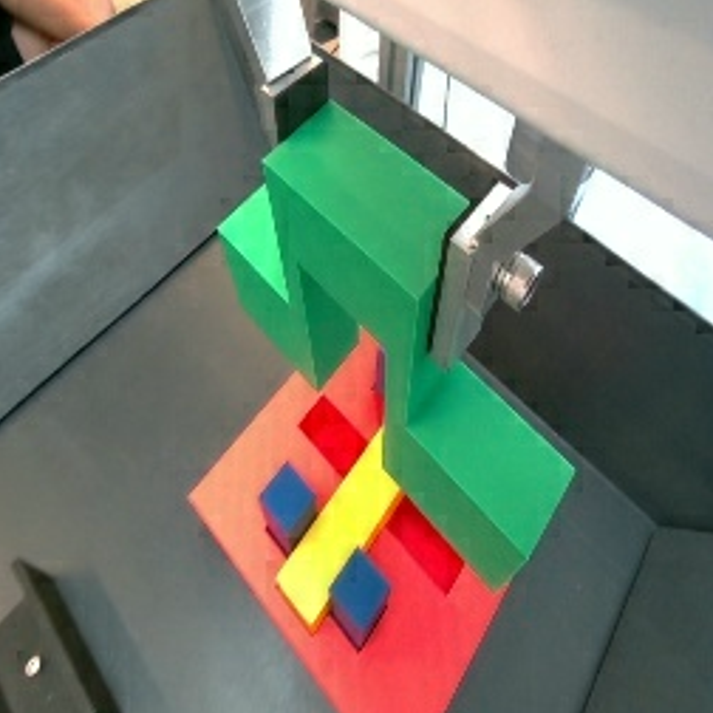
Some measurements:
### From the camera, how far is the board at (250, 476)?
1. 130 mm
2. 377 mm
3. 221 mm
4. 76 mm
2

### How far back from the lens is the spot at (386, 281)?
1. 122 mm
2. 375 mm
3. 214 mm
1

### What depth does the camera see the spot at (323, 473) at?
1. 176 mm
2. 380 mm
2

### Which lies at a shorter distance from the camera: the spot at (473, 437) or the spot at (688, 660)?
1. the spot at (473, 437)
2. the spot at (688, 660)
1

### What is the Euclidean distance between the spot at (386, 281) and the spot at (445, 224)?
1. 22 mm
2. 44 mm
1

### Which is farther away in this picture, the spot at (335, 108) or the spot at (558, 683)?
1. the spot at (335, 108)
2. the spot at (558, 683)
2

